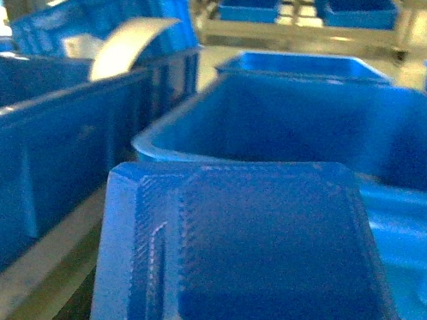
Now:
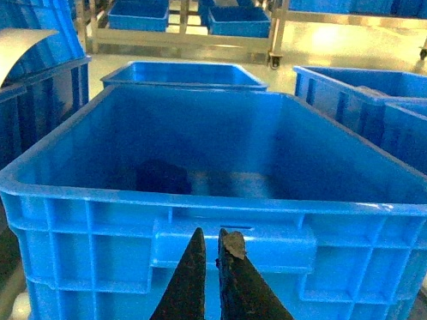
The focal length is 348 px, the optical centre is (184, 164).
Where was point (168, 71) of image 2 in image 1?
[279, 62]
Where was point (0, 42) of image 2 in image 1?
[130, 29]
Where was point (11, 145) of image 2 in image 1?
[130, 124]
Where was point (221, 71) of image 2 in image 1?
[338, 64]
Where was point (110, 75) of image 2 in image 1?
[223, 64]
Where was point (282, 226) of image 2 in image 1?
[410, 219]
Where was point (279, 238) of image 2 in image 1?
[406, 229]
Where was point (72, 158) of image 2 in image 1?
[190, 136]
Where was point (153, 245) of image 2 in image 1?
hidden
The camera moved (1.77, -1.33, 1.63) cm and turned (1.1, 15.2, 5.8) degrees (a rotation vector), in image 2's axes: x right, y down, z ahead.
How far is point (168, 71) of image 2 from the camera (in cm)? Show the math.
Match in image 1: (279, 62)
Lens distortion: small
With the camera's turn undone = (279, 62) rotated by (-1.1, -15.2, -5.8) degrees = (174, 68)
Disparity in x = 174 - 168 = 6 px, too small to triangulate
Depth ≈ 102.4 cm
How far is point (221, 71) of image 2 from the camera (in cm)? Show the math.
Match in image 1: (338, 64)
Lens distortion: small
With the camera's turn undone = (338, 64) rotated by (-1.1, -15.2, -5.8) degrees = (227, 69)
Disparity in x = 227 - 221 = 6 px, too small to triangulate
Depth ≈ 101.1 cm
